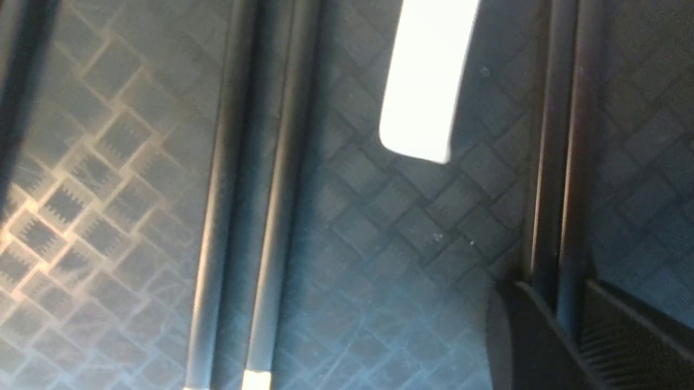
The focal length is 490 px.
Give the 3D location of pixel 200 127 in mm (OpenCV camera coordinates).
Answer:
(-31, -15, 104)

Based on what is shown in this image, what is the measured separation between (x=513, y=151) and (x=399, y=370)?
0.059 m

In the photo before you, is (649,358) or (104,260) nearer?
(649,358)

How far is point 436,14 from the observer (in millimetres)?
97

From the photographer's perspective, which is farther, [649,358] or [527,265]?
[527,265]

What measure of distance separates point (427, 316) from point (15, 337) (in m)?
0.098

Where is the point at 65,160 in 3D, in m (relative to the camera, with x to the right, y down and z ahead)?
(-0.061, -0.008, 0.106)

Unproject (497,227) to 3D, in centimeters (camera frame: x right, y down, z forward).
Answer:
(3.4, 0.7, 11.2)

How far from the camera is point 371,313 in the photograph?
0.117 m

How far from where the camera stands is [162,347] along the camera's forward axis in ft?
0.384

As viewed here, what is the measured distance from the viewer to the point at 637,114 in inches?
4.21

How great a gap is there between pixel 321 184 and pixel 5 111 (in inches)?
2.64

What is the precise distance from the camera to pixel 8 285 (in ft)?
0.370

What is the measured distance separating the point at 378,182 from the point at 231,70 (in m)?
0.039

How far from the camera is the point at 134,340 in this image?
0.117 meters

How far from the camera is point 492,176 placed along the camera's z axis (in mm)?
109

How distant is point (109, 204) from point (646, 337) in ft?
0.370

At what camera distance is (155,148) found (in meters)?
0.106

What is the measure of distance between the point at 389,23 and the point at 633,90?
0.055m

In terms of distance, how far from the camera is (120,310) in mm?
115
